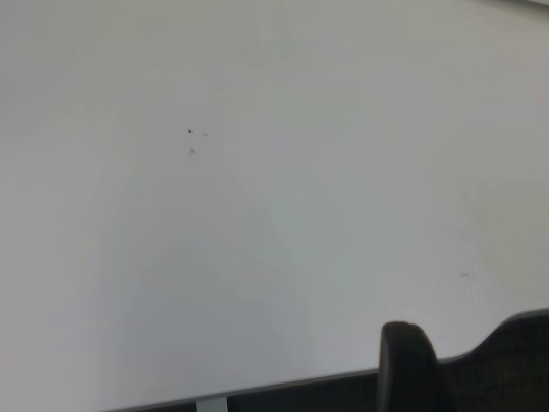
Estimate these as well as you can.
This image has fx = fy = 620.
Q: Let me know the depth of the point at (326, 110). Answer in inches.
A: It's 22.3 inches away.
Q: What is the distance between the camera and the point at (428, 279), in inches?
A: It's about 19.3 inches away.
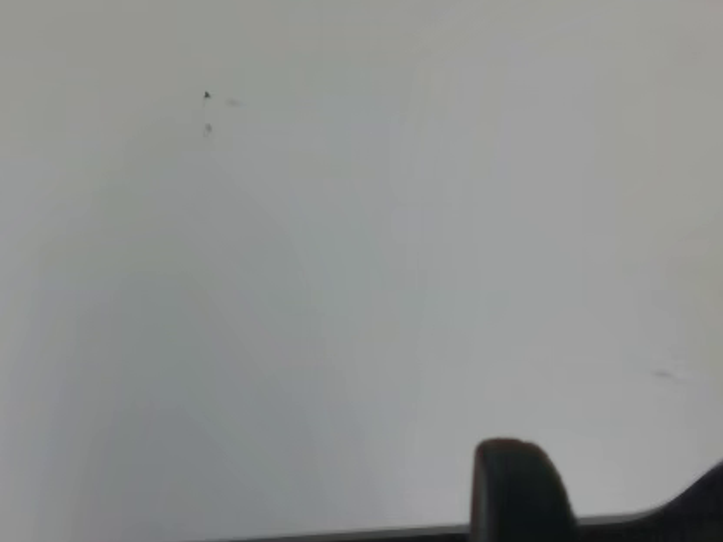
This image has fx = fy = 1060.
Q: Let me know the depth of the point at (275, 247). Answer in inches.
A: It's 20.6 inches away.
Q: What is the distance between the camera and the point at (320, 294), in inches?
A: It's about 20.2 inches away.
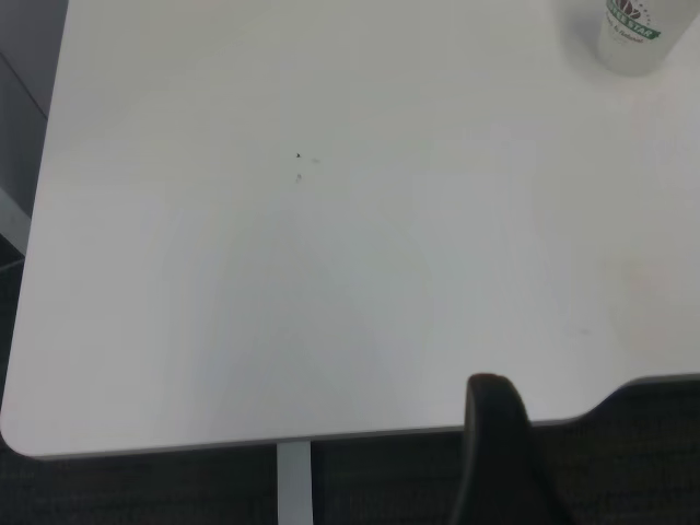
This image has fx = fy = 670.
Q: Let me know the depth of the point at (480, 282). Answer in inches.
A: It's 20.0 inches away.
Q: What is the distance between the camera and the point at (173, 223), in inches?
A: It's about 21.5 inches away.
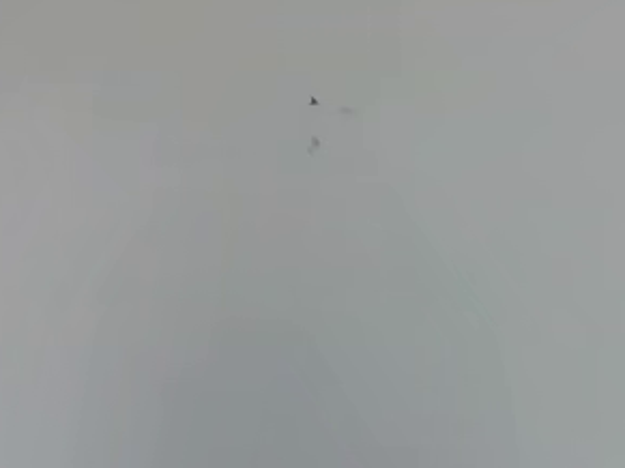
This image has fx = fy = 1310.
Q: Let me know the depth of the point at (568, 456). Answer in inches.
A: It's 19.0 inches away.
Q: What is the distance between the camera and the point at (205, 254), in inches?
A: It's about 21.4 inches away.
